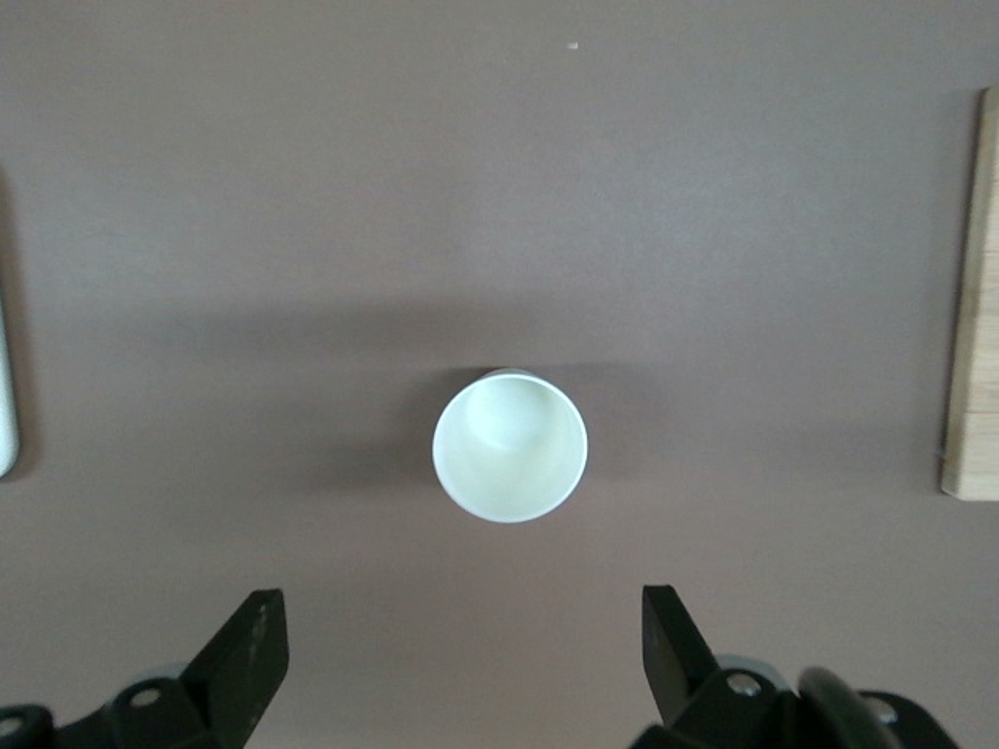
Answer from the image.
Input: How far ahead of the fingertips is the white cup, measured along the gripper's pointing direction? Use cm.
Output: 21.4 cm.
Input: To get my fingers lined up with the white cup, which way and how far do I move sideways? Use cm.
Output: 1.8 cm right.
